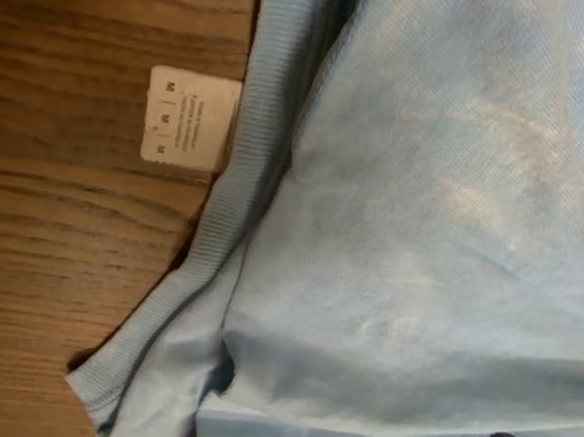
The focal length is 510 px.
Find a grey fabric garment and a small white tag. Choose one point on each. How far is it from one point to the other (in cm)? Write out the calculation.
Grey fabric garment: pixel (475, 284), depth ≈ 18.4 cm
Small white tag: pixel (194, 99), depth ≈ 13.7 cm
Gap across the image ≈ 11.1 cm
Depth gap = 18.4 - 13.7 = 4.7 cm
Straight-line distance = √(gap across the image² + depth gap²) = √(11.1² + 4.7²) = 12.1 cm
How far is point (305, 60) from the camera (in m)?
0.13
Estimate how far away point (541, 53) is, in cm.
13.6
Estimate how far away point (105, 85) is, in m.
0.13
